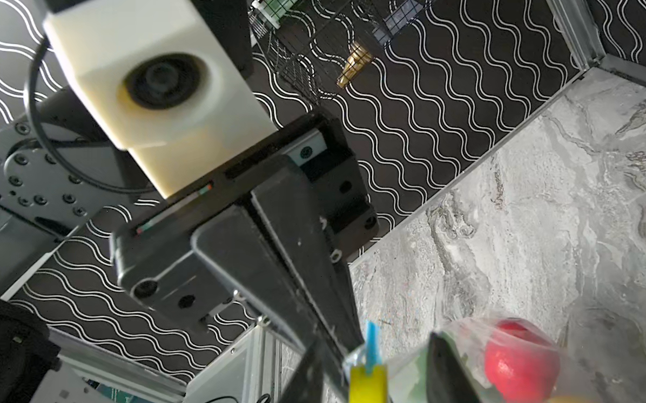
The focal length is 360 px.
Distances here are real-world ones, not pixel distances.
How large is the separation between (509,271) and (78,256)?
2.236ft

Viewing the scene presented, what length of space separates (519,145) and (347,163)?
18.78 inches

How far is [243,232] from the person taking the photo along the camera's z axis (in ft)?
0.448

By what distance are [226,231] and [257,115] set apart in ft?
0.157

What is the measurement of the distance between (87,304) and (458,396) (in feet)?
2.654

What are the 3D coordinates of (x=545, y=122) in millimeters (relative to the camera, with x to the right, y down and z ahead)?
(353, -116, 518)

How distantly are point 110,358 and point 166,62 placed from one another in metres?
0.845

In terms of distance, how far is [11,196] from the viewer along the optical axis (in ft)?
0.748

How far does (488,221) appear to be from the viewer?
508 millimetres

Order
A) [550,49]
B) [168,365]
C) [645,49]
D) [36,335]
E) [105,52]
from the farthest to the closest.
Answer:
[168,365] > [550,49] > [645,49] > [36,335] > [105,52]

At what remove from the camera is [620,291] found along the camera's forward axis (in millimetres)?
342

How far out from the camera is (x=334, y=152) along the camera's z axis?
17.1 centimetres

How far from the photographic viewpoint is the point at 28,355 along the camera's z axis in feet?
1.274

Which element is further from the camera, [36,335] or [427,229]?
[427,229]

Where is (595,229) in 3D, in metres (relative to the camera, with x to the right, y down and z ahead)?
(0.319, 0.031, 0.387)

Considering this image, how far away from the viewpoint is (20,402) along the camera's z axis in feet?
1.233

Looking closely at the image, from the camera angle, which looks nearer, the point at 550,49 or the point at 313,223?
the point at 313,223

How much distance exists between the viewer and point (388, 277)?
0.603 meters

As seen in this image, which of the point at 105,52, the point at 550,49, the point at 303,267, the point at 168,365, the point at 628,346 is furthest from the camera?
the point at 168,365

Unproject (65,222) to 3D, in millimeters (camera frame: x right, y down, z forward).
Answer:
(-145, 9, 236)

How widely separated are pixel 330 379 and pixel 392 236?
21.26 inches

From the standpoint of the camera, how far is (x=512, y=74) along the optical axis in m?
0.569
